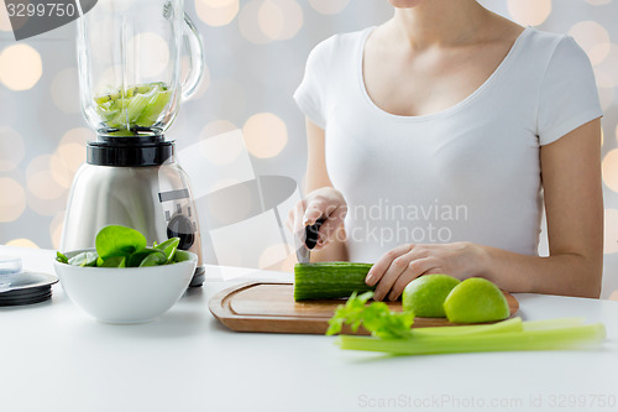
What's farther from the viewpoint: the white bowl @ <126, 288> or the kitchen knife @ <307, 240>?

The kitchen knife

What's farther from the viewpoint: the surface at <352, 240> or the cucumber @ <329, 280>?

The surface at <352, 240>

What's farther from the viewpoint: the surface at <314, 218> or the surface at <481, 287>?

The surface at <314, 218>

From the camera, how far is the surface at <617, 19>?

1.95 m

